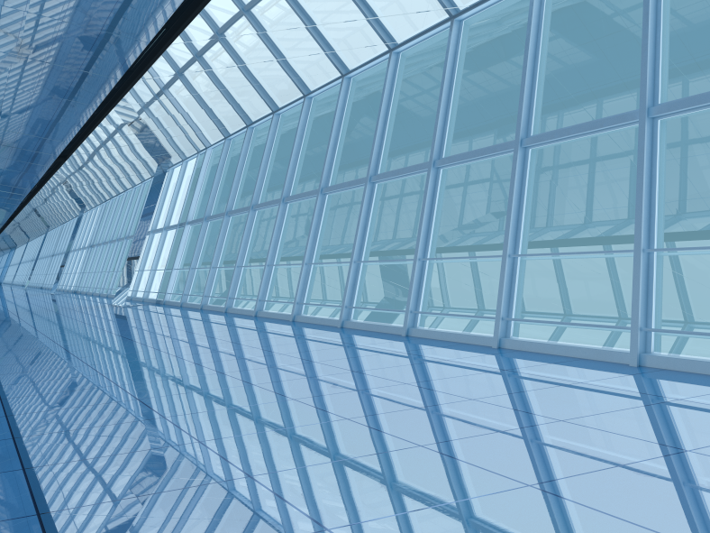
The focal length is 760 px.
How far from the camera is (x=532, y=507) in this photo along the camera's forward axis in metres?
3.73

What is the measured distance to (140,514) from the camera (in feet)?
12.9

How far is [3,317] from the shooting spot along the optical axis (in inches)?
828

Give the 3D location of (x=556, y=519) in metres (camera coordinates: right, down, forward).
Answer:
(0.79, 0.94, 3.56)

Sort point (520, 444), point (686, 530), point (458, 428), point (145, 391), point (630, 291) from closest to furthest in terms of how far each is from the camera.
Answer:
point (686, 530) < point (520, 444) < point (458, 428) < point (145, 391) < point (630, 291)

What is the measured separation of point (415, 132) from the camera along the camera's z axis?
4086 cm

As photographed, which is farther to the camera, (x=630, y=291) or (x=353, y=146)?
(x=630, y=291)

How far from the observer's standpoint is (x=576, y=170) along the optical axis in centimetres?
4818

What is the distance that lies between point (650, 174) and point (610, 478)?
4246mm

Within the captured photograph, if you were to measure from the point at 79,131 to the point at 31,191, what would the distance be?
12.5 m

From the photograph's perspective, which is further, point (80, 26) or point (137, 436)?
point (80, 26)

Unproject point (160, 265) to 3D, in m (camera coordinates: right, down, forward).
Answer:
(-5.78, -0.04, 23.90)

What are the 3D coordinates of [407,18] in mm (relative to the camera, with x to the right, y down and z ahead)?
(784, -3432, 10611)

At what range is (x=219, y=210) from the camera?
123 ft

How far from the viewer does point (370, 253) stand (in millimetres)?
36613

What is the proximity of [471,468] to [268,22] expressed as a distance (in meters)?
6.02

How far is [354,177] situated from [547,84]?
17880 millimetres

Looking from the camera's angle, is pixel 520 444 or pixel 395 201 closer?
pixel 520 444

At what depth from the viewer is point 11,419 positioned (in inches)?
253

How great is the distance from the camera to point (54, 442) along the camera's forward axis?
218 inches

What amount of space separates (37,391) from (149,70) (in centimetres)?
429

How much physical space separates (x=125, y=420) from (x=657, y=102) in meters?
5.55

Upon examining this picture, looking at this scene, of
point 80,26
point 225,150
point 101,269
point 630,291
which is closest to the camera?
point 80,26
